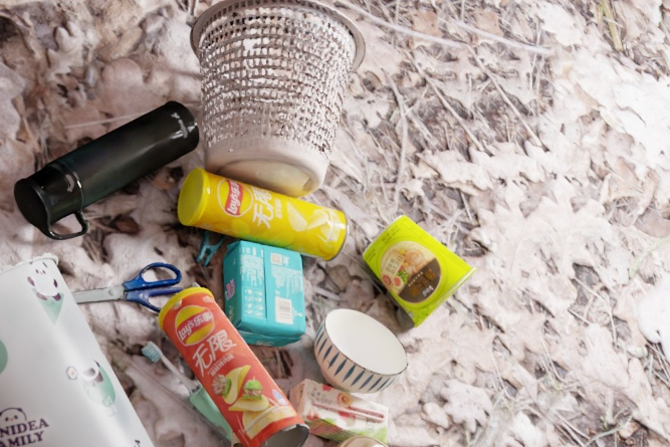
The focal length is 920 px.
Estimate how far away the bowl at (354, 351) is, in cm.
113.5
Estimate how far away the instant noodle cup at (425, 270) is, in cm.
123.0
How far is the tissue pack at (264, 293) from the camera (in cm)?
113.5
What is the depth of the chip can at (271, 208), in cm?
115.9
